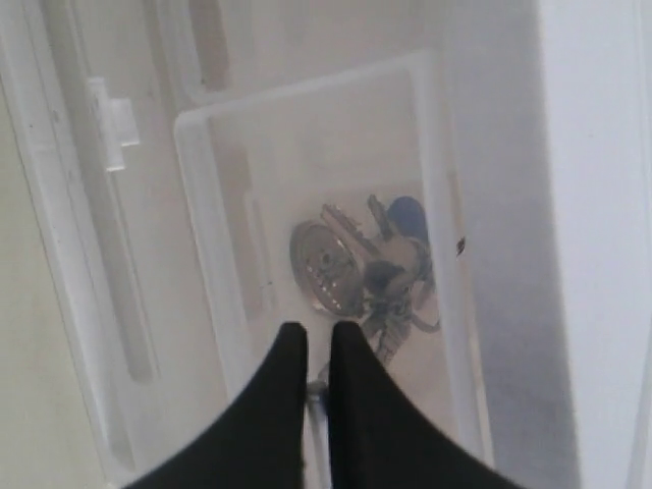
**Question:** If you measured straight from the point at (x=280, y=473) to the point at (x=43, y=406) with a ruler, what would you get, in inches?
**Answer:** Approx. 8.8 inches.

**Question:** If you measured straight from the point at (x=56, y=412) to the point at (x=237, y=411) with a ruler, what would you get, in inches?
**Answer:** Approx. 8.2 inches.

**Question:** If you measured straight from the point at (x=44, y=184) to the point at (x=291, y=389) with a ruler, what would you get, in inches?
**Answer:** Approx. 8.2 inches.

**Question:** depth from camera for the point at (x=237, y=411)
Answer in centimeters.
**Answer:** Approx. 7.8 centimeters.

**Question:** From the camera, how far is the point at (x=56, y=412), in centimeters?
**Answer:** Approx. 24.2 centimeters.

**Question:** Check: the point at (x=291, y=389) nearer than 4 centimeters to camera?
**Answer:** No.

